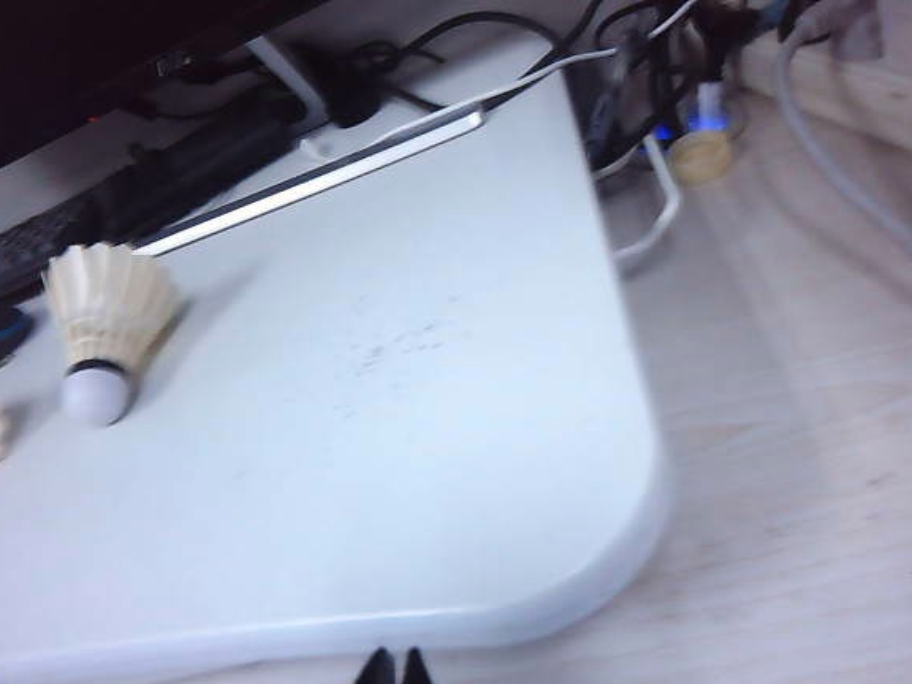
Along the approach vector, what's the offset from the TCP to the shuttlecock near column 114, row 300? 24.5 cm
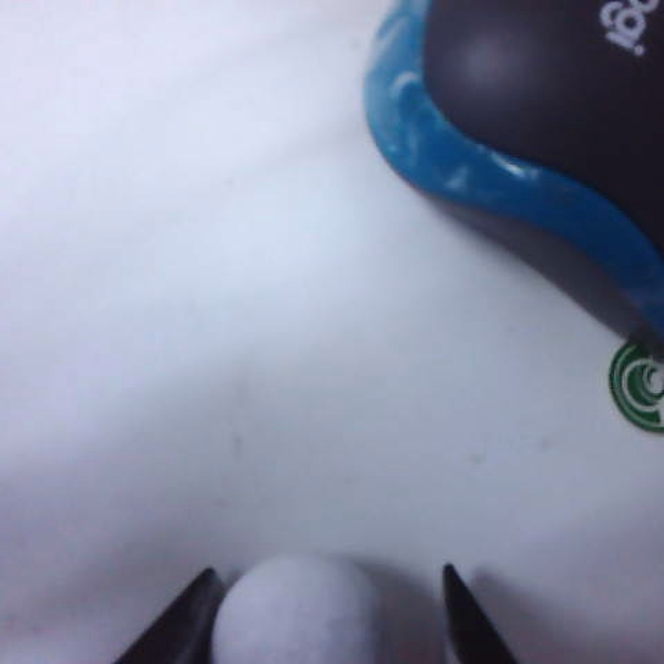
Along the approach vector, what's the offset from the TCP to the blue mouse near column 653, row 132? 2.4 cm
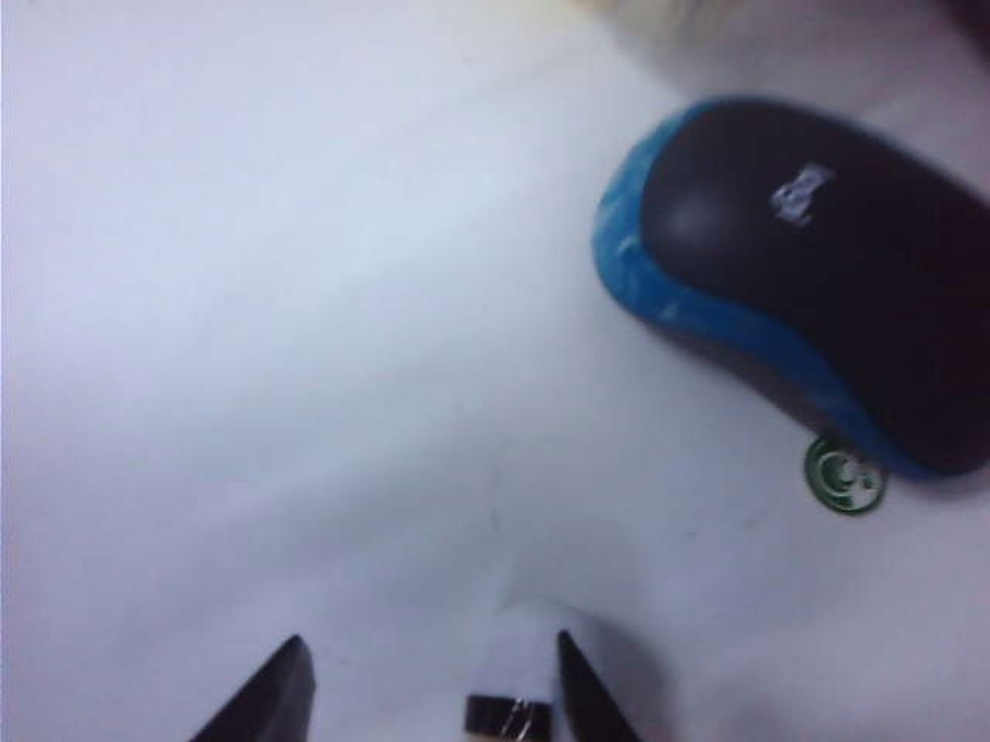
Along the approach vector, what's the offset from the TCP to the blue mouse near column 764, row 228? 6.0 cm
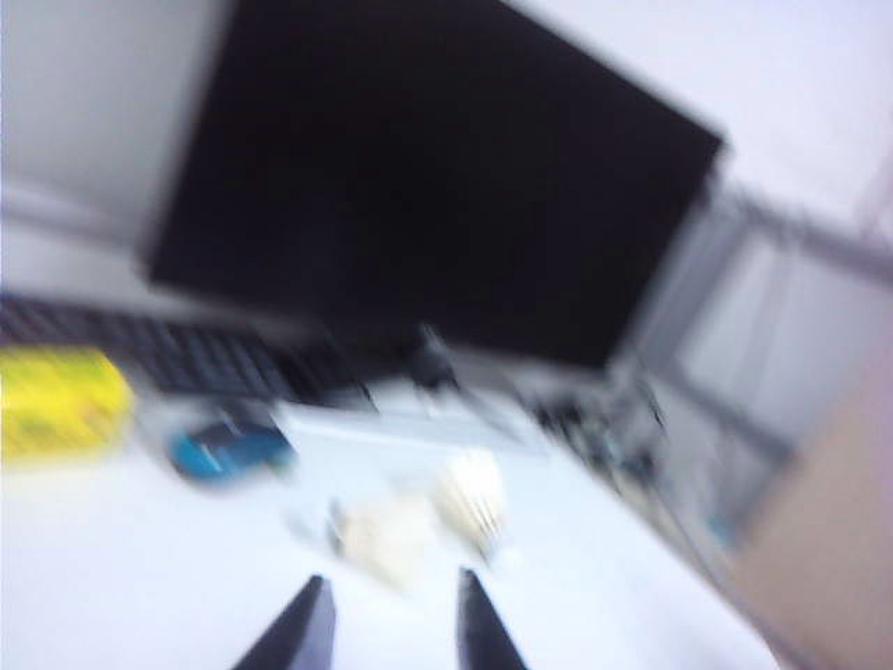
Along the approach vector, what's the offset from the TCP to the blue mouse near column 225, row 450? 27.5 cm
